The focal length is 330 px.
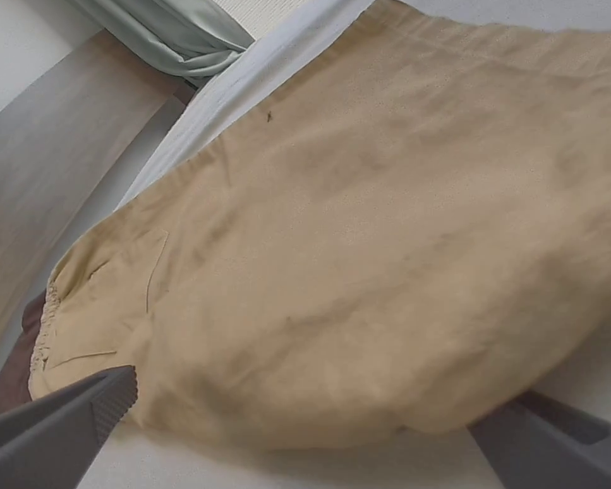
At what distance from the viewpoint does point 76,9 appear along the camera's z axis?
2.980 ft

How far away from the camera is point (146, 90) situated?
105.7 centimetres

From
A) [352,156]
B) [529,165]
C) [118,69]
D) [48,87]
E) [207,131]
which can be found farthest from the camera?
[118,69]

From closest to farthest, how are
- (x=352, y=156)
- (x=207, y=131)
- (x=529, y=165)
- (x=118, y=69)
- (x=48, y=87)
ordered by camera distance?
(x=529, y=165), (x=352, y=156), (x=207, y=131), (x=48, y=87), (x=118, y=69)

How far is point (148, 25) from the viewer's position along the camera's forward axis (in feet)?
3.070

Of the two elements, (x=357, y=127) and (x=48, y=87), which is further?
(x=48, y=87)

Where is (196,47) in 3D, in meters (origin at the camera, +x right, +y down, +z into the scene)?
(-0.399, -0.719, 1.027)

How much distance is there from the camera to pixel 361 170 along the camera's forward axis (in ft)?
0.464

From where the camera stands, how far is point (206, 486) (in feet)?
0.381

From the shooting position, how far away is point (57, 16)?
86.0cm

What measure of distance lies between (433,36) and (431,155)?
10.4cm

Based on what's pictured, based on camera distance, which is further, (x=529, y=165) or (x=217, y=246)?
(x=217, y=246)

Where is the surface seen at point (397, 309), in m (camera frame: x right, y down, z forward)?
(0.023, 0.016, 0.081)

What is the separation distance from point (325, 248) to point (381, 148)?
53 mm

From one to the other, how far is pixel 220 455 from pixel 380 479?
7.3cm

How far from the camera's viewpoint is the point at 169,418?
13.6 centimetres

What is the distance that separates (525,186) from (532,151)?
1.4 centimetres

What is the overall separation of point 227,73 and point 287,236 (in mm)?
988

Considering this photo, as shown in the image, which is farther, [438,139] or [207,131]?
[207,131]

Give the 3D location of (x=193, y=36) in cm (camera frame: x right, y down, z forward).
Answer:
(-40.6, -74.6, 99.9)

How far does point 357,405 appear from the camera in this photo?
0.254ft

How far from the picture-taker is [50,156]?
78.8 cm

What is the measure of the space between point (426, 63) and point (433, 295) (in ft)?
0.438
